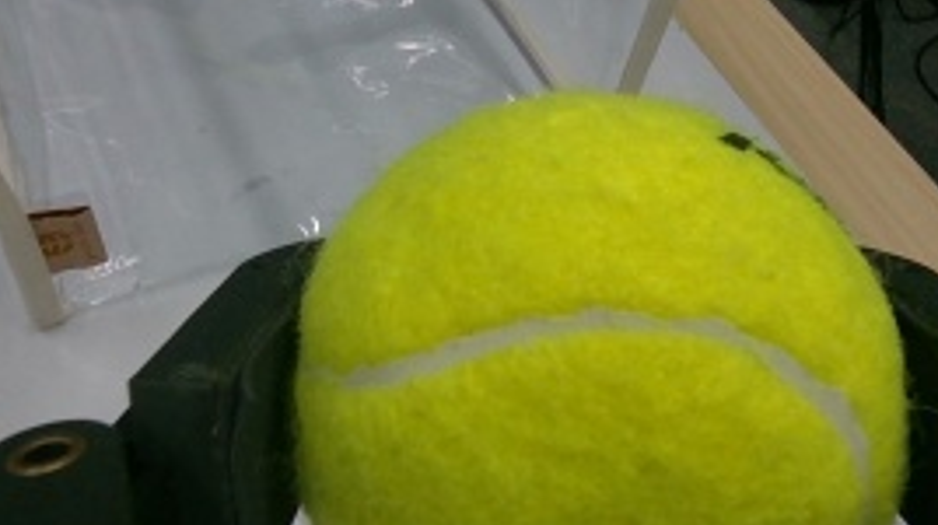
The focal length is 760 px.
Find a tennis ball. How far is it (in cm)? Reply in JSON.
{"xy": [600, 397], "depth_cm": 6.0}
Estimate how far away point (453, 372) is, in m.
0.063
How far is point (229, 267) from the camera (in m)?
0.297
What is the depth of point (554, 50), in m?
0.395
